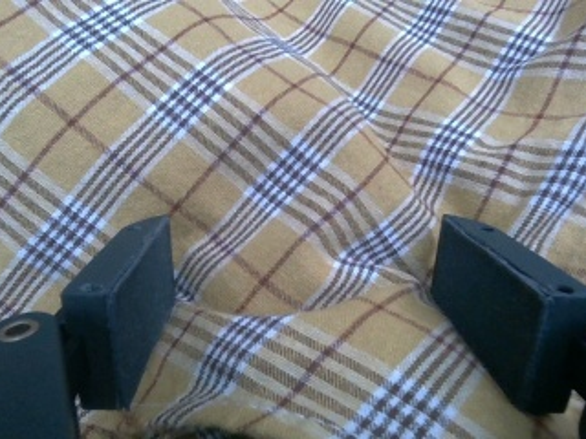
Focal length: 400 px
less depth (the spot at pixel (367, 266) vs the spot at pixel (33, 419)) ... The spot at pixel (33, 419)
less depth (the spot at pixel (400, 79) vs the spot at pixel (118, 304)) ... The spot at pixel (118, 304)
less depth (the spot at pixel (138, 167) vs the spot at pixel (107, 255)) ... The spot at pixel (107, 255)
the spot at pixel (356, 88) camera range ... 17 cm
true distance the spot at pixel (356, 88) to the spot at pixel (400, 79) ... 2 cm
